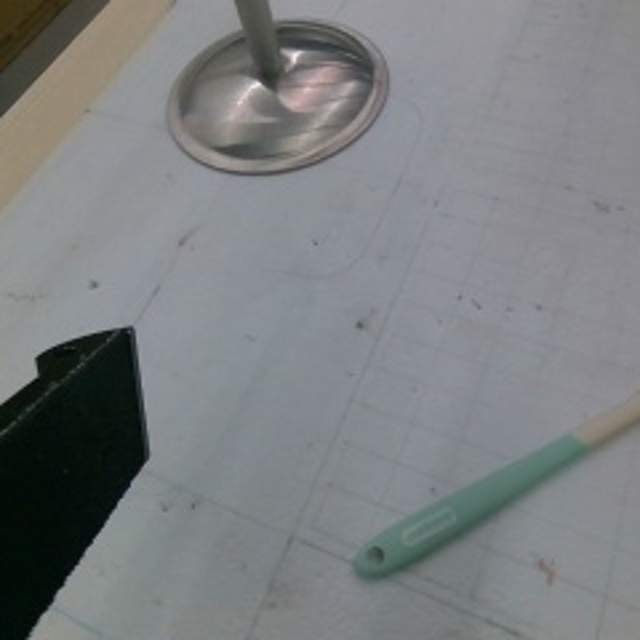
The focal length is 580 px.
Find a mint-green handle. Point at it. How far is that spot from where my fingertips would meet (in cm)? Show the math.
Where the fingertips would meet: pixel (409, 357), depth ≈ 11.4 cm
Mint-green handle: pixel (449, 518), depth ≈ 23.8 cm
Forward = object depth − fingertip depth = 23.8 − 11.4 = 12.4 cm
Right of the fingertips ≈ 2.7 cm
Down from the fingertips ≈ 7.4 cm
Straight-line distance = √(forward² + right² + down²) = √(12.4² + 2.7² + 7.4²) = 14.7 cm
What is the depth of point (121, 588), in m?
0.24
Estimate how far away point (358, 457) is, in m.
0.26
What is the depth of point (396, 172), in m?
0.34
